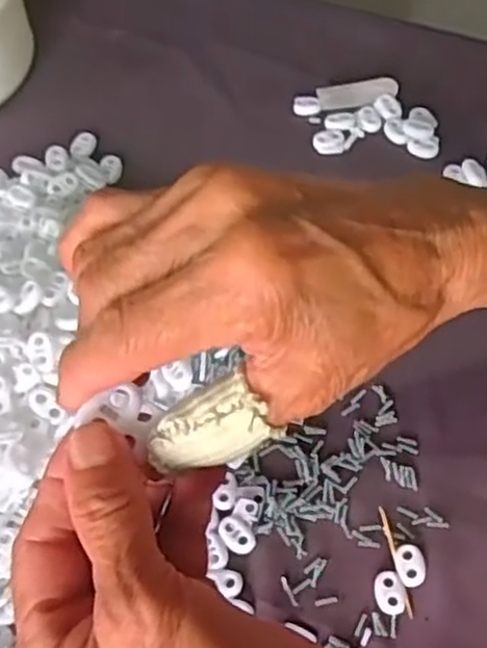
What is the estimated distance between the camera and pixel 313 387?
0.682ft

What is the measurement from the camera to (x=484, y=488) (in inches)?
15.97

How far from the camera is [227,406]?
211 mm

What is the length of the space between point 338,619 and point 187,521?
0.170 meters

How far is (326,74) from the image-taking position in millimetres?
603

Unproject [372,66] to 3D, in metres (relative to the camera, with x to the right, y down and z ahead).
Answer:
(0.097, -0.188, 0.592)

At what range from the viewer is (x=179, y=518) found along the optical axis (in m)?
0.246

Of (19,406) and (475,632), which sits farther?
(19,406)

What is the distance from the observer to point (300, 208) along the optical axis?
199mm

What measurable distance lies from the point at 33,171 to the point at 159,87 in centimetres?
12.0

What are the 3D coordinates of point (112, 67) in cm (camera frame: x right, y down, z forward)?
(-9.6, -18.9, 62.0)

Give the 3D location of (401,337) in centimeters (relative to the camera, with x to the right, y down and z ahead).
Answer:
(4.5, 0.4, 21.2)

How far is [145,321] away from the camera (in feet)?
0.644

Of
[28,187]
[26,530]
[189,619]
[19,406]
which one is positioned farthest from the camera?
[28,187]

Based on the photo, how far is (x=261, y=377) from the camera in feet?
0.684

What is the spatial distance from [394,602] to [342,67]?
40.6cm

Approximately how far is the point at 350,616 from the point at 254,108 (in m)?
0.370

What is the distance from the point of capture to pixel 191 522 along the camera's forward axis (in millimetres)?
247

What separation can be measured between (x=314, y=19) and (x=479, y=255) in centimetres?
45.8

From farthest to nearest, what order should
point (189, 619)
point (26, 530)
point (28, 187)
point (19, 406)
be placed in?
point (28, 187) → point (19, 406) → point (26, 530) → point (189, 619)

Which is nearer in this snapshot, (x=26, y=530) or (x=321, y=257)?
(x=321, y=257)

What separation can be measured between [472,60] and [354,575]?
0.400 meters
